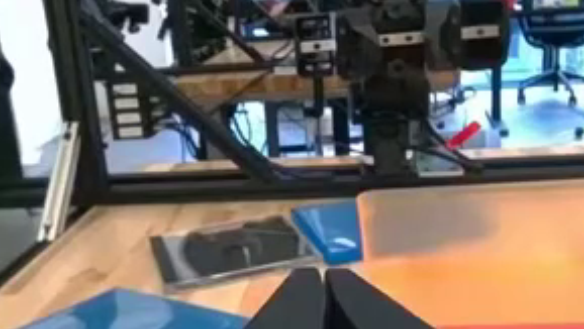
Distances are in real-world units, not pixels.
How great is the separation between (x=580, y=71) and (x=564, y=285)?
387.5 centimetres

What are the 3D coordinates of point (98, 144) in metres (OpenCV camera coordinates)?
(-0.232, -0.024, 0.779)

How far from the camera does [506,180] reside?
0.741 meters

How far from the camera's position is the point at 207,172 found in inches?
31.94

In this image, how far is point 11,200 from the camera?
0.821m

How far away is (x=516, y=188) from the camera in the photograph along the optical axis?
2.342 feet

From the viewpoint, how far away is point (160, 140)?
1.912m

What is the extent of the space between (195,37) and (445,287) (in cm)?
173.2

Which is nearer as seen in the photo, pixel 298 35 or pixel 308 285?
pixel 308 285

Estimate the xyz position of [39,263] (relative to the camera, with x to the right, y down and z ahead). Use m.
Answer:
(-0.251, 0.098, 0.640)

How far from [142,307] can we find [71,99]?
34.7cm

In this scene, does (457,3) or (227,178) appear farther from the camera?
(227,178)

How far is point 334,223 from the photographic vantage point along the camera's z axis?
0.662m

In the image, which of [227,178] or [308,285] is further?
[227,178]

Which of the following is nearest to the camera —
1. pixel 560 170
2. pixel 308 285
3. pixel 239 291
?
pixel 308 285

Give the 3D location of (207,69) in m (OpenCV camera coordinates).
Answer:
(-0.239, -0.263, 1.843)

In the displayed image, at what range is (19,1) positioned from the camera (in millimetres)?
3329

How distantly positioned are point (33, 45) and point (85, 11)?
2925mm

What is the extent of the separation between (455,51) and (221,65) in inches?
53.83

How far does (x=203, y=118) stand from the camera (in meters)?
0.747

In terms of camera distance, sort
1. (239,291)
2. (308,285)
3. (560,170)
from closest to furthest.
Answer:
(308,285) → (239,291) → (560,170)

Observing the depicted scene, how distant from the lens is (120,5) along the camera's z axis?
1.991 meters

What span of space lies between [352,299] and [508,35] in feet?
1.699
